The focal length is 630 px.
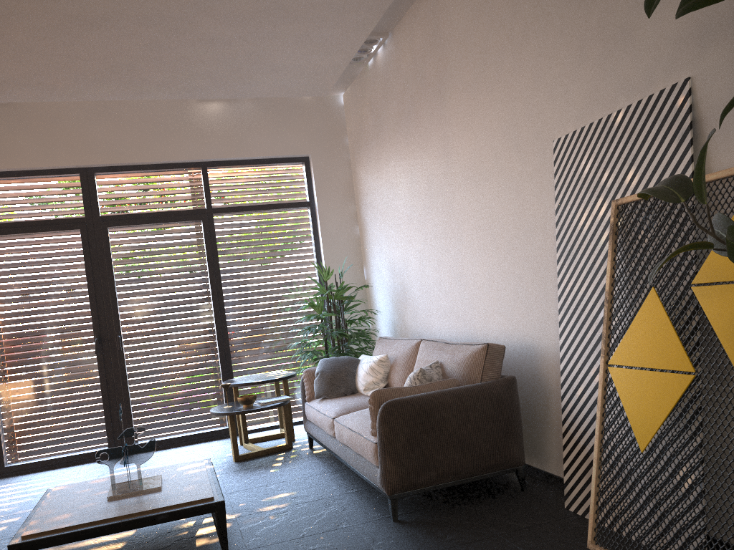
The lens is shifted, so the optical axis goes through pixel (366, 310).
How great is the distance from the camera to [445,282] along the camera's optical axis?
16.7 feet

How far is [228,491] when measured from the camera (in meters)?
4.62

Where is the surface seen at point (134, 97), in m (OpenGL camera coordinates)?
(-2.18, 2.00, -5.96)

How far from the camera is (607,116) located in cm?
308

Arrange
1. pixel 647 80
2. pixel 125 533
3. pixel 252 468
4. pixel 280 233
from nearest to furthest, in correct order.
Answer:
pixel 647 80 < pixel 125 533 < pixel 252 468 < pixel 280 233

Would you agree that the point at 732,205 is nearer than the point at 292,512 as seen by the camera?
Yes

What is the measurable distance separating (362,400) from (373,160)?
8.53 ft

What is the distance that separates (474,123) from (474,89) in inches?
8.8

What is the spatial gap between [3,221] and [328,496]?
4342 mm

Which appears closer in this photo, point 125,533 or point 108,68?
point 125,533

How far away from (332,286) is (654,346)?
13.7 feet

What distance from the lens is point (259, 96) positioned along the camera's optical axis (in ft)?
20.9

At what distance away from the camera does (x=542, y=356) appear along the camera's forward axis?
388 cm

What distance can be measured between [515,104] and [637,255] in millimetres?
1396

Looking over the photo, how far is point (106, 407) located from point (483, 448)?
4.19 metres

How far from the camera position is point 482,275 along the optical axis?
4.49 meters

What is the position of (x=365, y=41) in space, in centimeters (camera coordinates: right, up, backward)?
(-1, 237, -559)

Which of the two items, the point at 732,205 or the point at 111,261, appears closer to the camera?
the point at 732,205

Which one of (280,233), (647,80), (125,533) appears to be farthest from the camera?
(280,233)

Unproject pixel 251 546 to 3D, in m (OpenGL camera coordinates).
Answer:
(-0.63, -1.30, -3.48)

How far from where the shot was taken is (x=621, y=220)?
2996 mm

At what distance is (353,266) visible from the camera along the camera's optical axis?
7.03 metres

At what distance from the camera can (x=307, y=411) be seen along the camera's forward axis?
17.9ft
